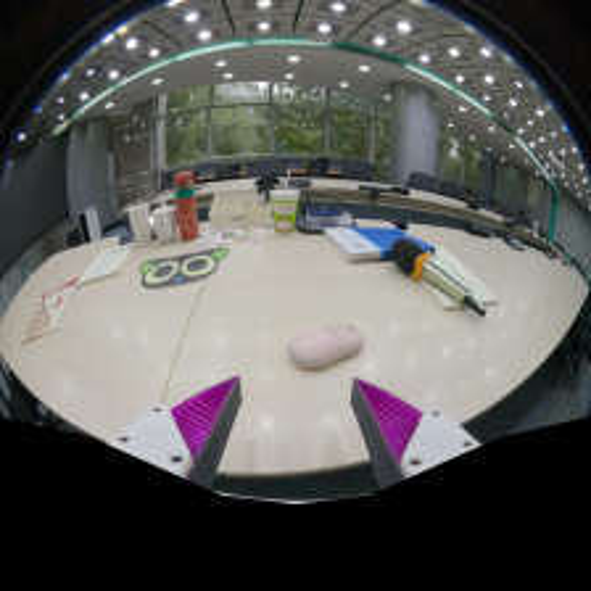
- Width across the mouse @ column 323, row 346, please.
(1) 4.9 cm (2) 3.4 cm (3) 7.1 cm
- 1
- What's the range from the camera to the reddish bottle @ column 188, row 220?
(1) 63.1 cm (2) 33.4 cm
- 1
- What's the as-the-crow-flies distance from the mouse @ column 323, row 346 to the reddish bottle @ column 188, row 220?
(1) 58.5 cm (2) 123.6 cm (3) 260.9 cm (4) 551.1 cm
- 1
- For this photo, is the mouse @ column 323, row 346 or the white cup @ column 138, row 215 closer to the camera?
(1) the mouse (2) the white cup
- 1
